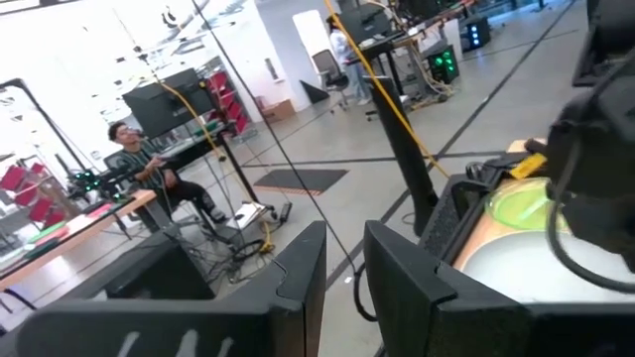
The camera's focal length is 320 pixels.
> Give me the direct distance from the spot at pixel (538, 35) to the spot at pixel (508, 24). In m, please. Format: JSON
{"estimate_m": 1.26}
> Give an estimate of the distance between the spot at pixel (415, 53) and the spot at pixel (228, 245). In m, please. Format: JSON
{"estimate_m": 3.72}
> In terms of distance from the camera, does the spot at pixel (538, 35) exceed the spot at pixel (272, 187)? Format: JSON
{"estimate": true}
